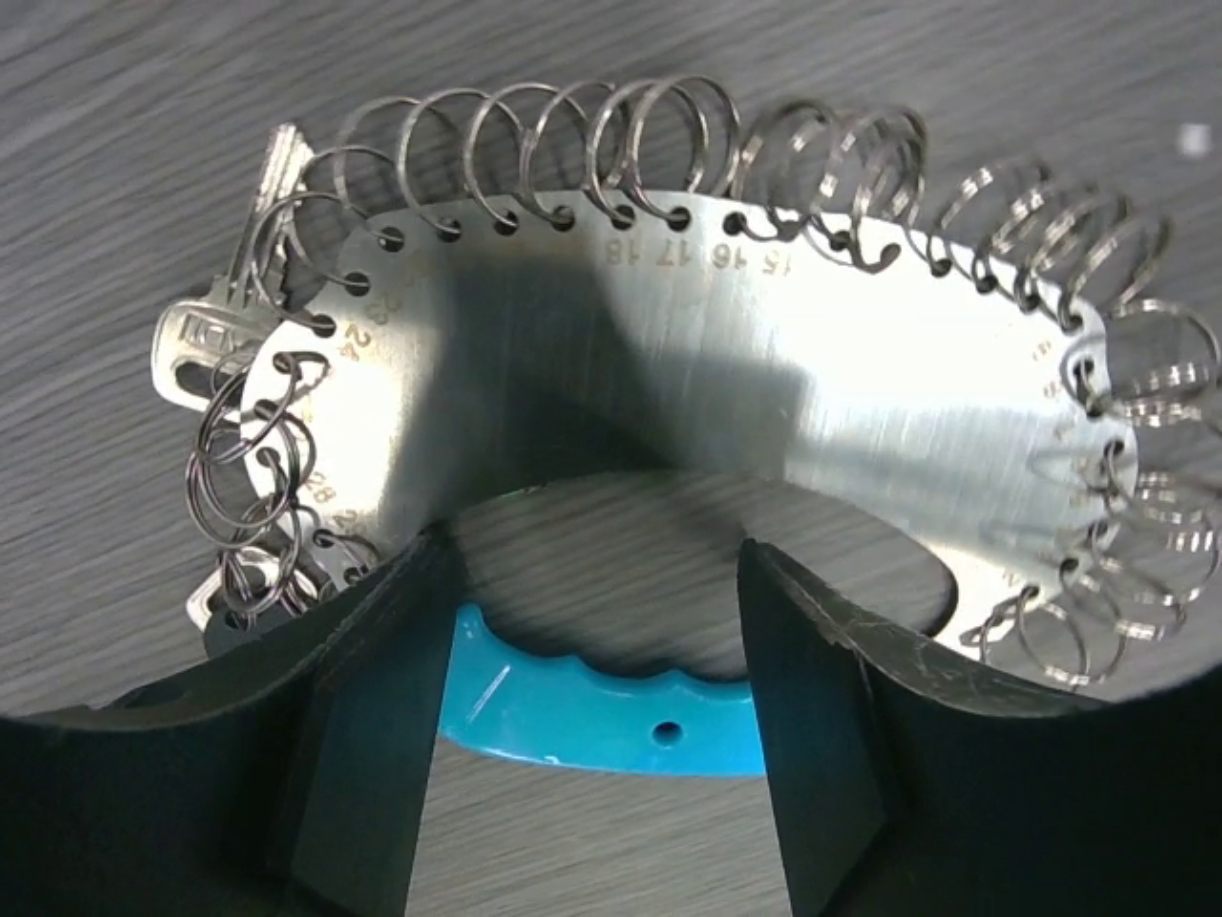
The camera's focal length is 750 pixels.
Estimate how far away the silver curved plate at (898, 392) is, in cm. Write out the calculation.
Real span ~ 15.9 cm
Edges: (281, 325), (1094, 466)
Apparent span = sqrt((1094 - 281)**2 + (466 - 325)**2) = 825 px
Depth = focal length * real span / apparent span = 750 * 15.9 / 825 = 14.5 cm
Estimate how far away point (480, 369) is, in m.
0.137
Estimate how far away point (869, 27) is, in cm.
12.1
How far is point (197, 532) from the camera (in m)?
0.148
